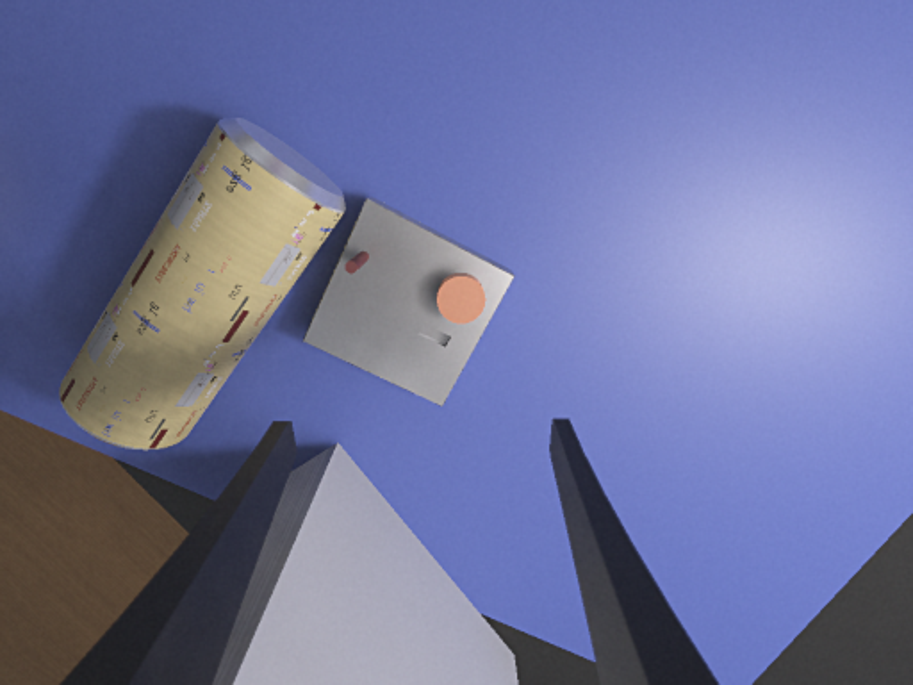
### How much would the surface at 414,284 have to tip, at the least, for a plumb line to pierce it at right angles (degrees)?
approximately 0 degrees

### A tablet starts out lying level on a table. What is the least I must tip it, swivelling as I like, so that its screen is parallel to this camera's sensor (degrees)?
approximately 18 degrees

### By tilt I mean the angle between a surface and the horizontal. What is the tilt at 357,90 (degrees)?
approximately 0 degrees

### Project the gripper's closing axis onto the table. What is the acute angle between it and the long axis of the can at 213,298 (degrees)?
approximately 51 degrees

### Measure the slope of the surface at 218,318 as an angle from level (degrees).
approximately 34 degrees

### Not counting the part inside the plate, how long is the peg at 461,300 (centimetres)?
approximately 0.9 centimeters

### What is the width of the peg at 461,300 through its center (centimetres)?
approximately 2.0 centimeters

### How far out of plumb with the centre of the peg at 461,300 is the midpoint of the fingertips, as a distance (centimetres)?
approximately 2.4 centimeters

